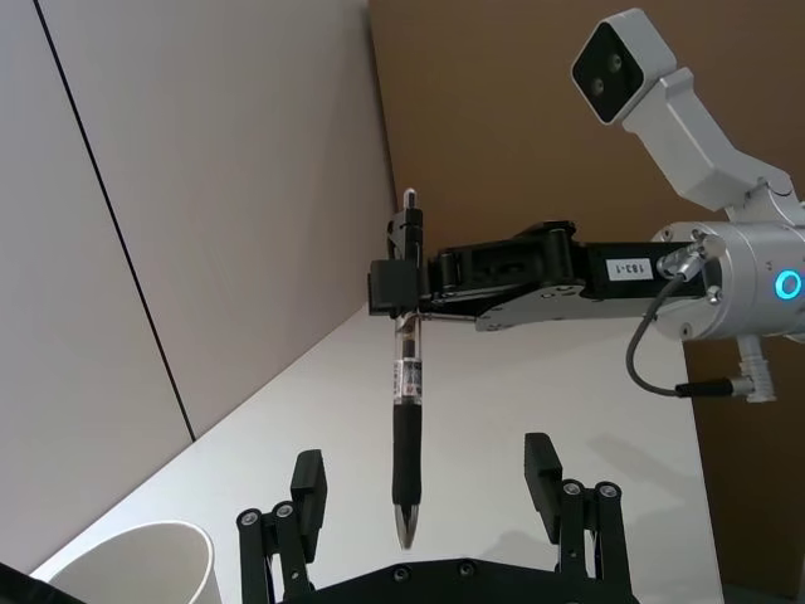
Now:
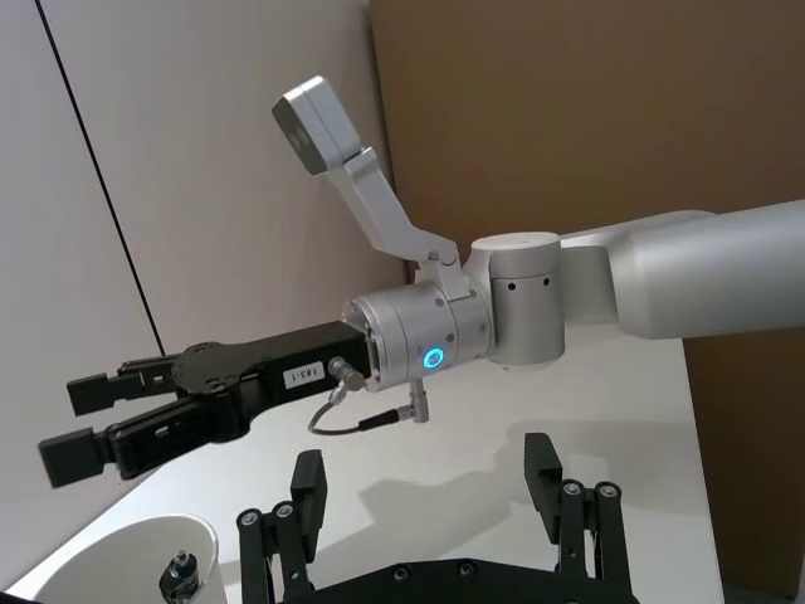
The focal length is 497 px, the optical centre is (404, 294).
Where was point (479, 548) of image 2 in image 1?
[479, 550]
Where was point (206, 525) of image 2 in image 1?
[202, 532]
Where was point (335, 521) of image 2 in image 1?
[334, 524]
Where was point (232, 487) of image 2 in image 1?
[231, 490]
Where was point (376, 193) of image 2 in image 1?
moved
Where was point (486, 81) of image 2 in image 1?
[485, 82]
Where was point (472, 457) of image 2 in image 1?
[472, 459]
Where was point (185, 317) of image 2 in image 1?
[184, 320]
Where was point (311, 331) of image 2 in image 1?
moved
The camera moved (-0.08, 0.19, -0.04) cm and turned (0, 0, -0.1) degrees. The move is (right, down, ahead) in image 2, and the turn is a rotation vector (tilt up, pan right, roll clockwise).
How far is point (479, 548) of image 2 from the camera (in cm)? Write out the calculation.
Same point in image 1: (479, 550)
Lens distortion: small
Without the rotation = (479, 550) rotated by (0, 0, 0.1) degrees = (479, 550)
Parallax in y = 550 - 548 = 2 px, too small to triangulate
Depth ~ 37.9 cm
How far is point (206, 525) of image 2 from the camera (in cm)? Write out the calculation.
Same point in image 1: (202, 532)
Lens distortion: small
Without the rotation = (202, 532) rotated by (0, 0, 0.1) degrees = (202, 532)
Parallax in y = 532 - 525 = 7 px, too small to triangulate
Depth ~ 27.2 cm
